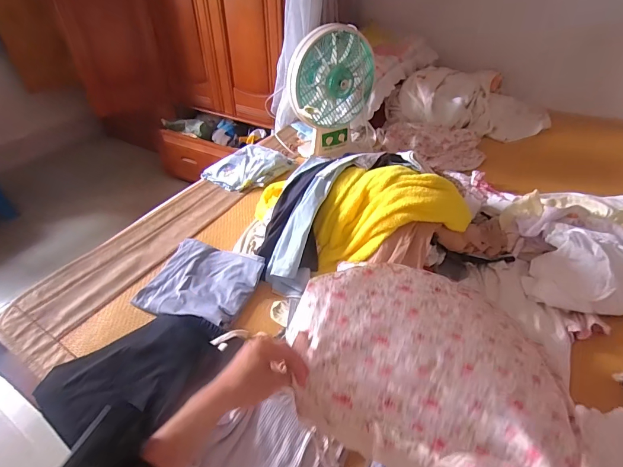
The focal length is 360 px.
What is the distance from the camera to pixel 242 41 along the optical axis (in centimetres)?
150.3

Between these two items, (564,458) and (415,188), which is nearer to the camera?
(564,458)

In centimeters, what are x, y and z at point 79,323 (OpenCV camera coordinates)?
(-47.0, 18.2, 70.8)

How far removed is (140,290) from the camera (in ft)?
2.51

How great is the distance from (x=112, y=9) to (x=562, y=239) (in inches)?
75.27

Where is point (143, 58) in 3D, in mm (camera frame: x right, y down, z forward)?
(-861, -893, 1800)

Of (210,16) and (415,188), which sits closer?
(415,188)

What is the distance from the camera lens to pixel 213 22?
4.954 ft

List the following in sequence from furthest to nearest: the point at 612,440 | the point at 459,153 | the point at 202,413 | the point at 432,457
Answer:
the point at 459,153 > the point at 612,440 > the point at 432,457 > the point at 202,413

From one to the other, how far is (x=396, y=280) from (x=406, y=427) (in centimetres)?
22.6

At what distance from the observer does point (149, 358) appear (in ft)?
1.98

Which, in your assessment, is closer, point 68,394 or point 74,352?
point 68,394

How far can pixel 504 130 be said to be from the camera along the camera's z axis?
52.95 inches

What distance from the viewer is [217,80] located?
1689 millimetres

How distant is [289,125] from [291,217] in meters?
0.71

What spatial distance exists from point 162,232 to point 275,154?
0.46 meters

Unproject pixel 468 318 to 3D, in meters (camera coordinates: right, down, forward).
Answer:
(0.228, 0.124, 0.528)

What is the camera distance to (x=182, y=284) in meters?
0.77

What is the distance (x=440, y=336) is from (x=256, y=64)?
1413 millimetres

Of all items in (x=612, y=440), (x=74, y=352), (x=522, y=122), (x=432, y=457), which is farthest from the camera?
(x=522, y=122)

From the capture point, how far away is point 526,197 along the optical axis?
0.88 metres

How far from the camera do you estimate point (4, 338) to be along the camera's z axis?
65.6 centimetres

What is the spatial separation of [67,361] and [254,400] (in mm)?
458
